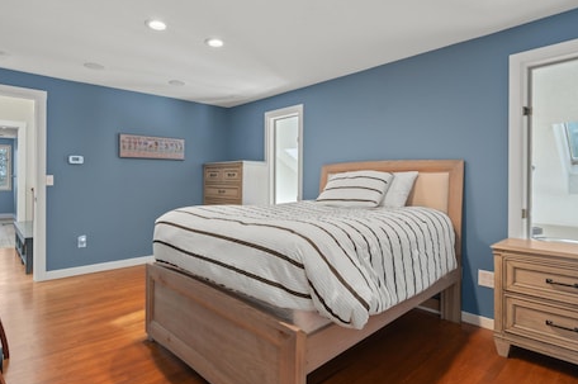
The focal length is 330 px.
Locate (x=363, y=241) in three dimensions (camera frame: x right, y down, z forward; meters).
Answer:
(0.35, 0.24, 1.66)

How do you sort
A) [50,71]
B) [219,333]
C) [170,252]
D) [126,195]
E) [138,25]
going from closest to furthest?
[219,333] < [170,252] < [138,25] < [50,71] < [126,195]

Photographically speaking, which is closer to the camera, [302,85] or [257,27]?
[257,27]

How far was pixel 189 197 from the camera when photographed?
4.83 meters

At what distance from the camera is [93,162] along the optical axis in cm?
383

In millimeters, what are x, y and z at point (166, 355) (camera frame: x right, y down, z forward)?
(-786, 1038, 2076)

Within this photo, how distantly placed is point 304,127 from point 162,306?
2.72 metres

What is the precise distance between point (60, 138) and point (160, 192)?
1.39 m

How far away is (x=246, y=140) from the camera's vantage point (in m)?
4.97

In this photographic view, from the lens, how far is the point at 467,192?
289cm

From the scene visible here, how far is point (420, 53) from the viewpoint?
3136 millimetres

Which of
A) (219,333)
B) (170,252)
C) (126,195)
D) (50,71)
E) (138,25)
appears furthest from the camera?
(126,195)

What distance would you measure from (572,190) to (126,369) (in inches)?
127

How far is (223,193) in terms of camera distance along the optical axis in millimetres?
4606

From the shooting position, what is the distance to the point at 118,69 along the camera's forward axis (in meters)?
3.29

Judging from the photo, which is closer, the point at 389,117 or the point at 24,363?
the point at 24,363

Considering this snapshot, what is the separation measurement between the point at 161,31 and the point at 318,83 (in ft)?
6.51

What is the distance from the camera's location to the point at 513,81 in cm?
265

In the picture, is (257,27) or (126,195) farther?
(126,195)

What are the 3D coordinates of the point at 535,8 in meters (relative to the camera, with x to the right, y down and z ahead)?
(1.63, -1.24, 2.38)

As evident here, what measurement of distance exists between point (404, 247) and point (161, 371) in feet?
5.16

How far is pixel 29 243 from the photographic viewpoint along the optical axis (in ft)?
12.1

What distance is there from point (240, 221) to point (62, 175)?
2988 millimetres
